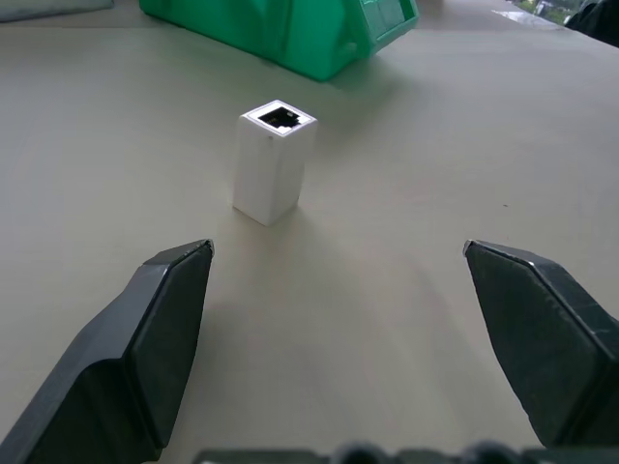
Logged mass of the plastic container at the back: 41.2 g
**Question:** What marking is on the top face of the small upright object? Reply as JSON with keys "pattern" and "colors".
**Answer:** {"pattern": "square fiducial-style marker", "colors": ["black", "white"]}

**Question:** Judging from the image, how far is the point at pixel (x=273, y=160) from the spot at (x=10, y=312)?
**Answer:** Approximately 7.7 cm

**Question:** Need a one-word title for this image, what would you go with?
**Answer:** Gripper

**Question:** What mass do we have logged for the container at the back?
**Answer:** 41.2 g

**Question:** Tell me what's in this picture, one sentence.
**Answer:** Two dark gripper fingers are open over a pale tabletop, with a small white block topped by a black-and-white marker ahead of them and a green plastic container behind it.

